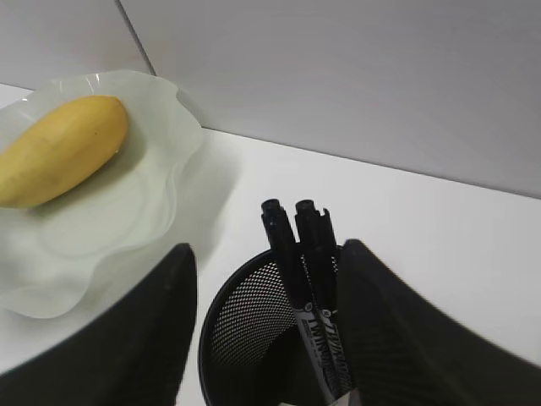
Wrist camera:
What's the camera's distance to the plate near (59,244)?
Estimated at 326 millimetres.
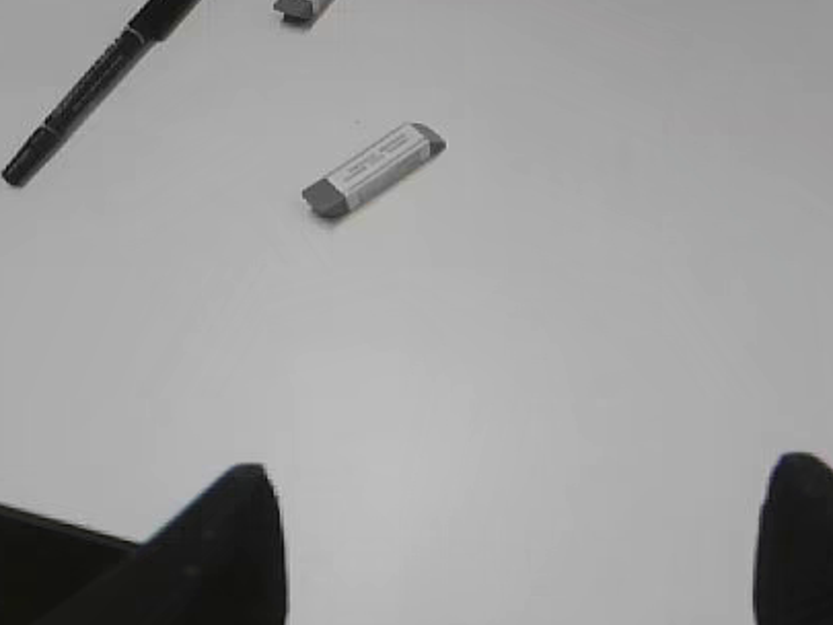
What's the camera's distance to the eraser near (391,159)?
Estimated at 418 millimetres.
